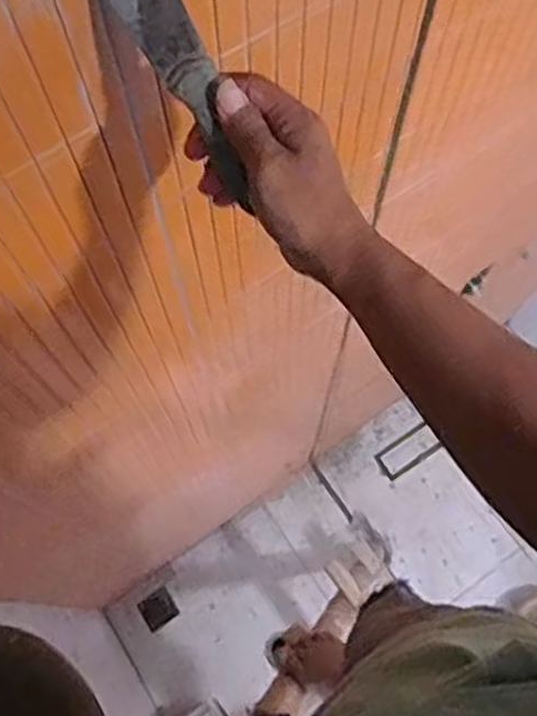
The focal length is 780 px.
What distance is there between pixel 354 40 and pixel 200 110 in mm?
257

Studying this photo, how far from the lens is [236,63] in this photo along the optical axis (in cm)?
57.0

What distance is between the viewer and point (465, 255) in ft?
6.78

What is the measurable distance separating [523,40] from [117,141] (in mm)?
1354

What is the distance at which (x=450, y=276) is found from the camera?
81.29 inches

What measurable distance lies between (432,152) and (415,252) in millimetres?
271

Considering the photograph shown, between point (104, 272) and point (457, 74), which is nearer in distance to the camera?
point (104, 272)

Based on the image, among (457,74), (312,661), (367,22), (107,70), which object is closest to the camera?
(107,70)

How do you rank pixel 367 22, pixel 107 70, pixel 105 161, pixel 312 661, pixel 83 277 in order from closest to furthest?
pixel 107 70 → pixel 105 161 → pixel 367 22 → pixel 83 277 → pixel 312 661

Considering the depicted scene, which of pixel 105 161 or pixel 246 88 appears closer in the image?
pixel 246 88

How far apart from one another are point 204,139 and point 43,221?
0.611ft

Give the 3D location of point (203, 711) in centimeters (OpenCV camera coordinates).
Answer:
(-20.6, 108.7, 253.9)

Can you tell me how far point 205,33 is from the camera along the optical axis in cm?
51.8

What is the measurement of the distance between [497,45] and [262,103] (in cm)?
136.4

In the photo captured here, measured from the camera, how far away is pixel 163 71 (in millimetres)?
455

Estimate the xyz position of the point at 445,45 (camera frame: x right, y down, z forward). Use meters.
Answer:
(0.352, -0.619, 1.499)

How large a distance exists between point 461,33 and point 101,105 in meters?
1.15

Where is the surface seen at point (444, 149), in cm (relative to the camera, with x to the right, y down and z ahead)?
(43.5, -51.8, 189.3)

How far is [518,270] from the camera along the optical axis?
2.08m

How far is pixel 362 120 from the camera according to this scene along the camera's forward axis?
2.589ft

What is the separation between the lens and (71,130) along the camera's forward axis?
53.2 centimetres

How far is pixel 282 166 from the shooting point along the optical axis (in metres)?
0.45

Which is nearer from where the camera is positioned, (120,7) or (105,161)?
(120,7)
